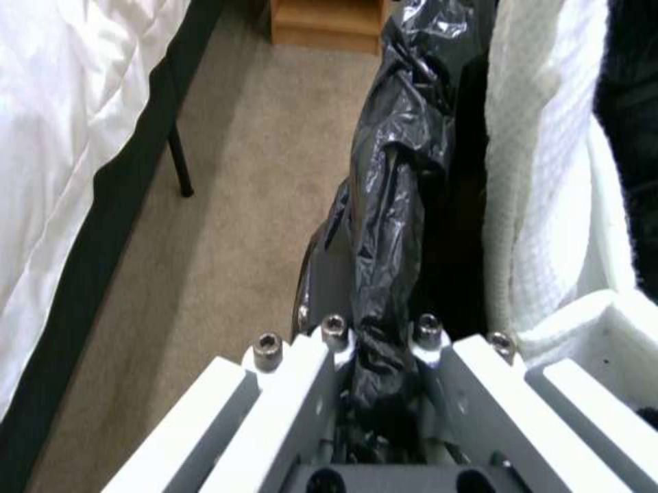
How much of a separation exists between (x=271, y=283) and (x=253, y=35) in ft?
2.646

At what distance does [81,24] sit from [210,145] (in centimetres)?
58.6

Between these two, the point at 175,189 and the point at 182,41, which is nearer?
the point at 182,41

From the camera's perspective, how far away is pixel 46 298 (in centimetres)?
28.8

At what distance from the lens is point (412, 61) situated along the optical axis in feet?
0.429

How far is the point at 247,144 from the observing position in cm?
90.5

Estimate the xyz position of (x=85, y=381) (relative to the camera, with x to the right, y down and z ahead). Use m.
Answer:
(-0.408, 0.174, 0.569)

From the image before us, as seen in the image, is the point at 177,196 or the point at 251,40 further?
the point at 251,40

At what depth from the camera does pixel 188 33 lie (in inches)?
26.64

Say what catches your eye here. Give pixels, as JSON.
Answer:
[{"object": "white slipper", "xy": [541, 171]}, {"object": "trash bin", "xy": [390, 171]}]

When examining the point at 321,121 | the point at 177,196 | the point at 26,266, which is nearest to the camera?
the point at 26,266

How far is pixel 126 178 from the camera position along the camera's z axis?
474 millimetres

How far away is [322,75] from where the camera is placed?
110.1 centimetres

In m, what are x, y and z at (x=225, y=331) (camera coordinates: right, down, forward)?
(-0.190, 0.122, 0.639)

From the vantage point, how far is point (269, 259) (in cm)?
72.8

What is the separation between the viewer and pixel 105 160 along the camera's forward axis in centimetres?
36.1

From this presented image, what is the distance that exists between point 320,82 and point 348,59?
16.0 centimetres

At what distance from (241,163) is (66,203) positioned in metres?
0.570
